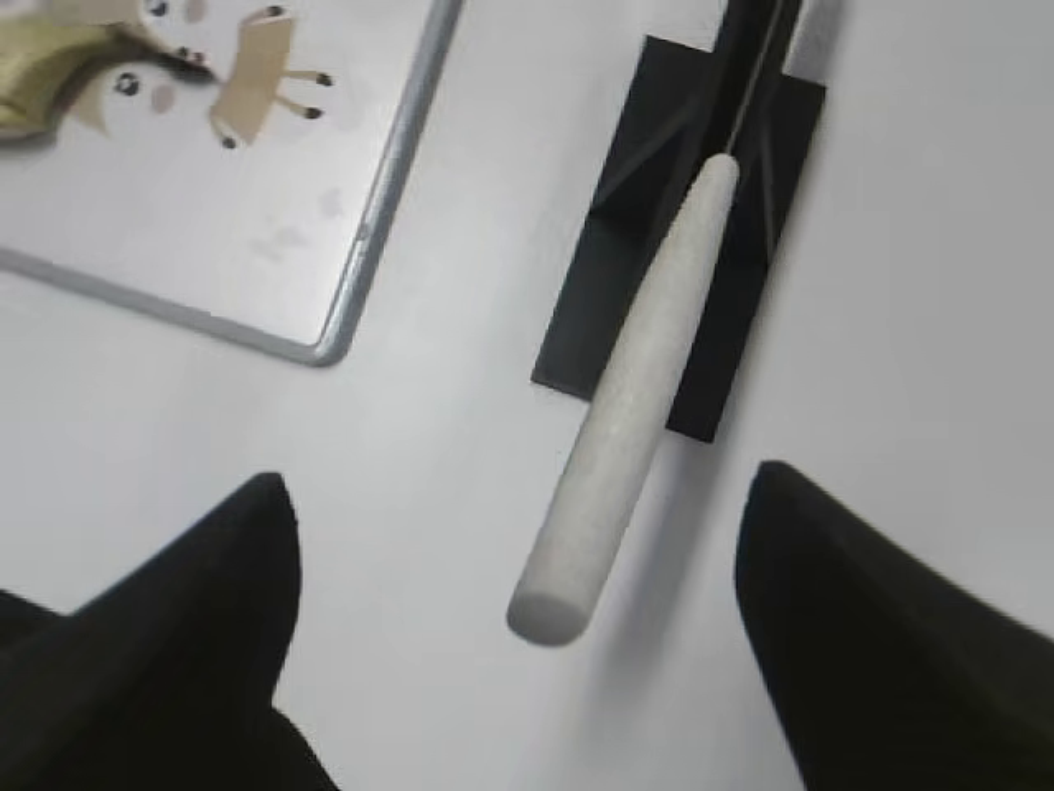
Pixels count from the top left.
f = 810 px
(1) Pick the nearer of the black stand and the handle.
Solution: the handle
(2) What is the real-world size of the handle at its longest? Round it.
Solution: 5 in
